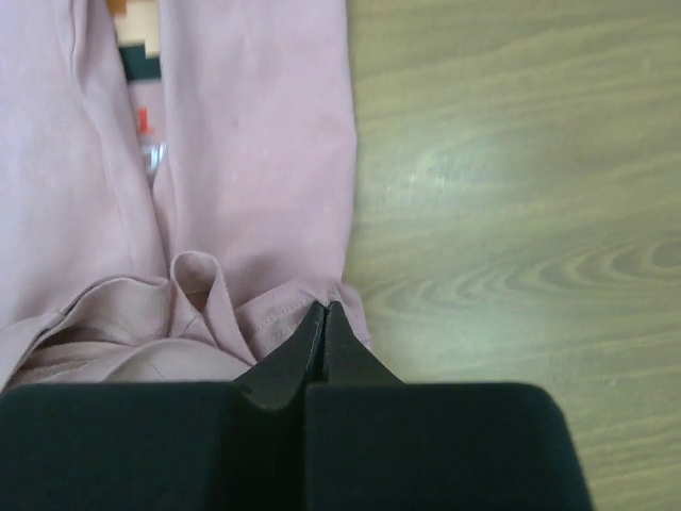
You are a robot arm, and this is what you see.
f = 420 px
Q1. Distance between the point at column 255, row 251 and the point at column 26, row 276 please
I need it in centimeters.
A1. 12.1cm

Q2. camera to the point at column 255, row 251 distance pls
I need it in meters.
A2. 0.213m

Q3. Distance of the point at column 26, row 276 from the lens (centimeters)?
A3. 21.5cm

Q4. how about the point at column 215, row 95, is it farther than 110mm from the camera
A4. Yes

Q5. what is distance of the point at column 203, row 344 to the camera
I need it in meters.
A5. 0.167m

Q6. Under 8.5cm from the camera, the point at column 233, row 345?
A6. No

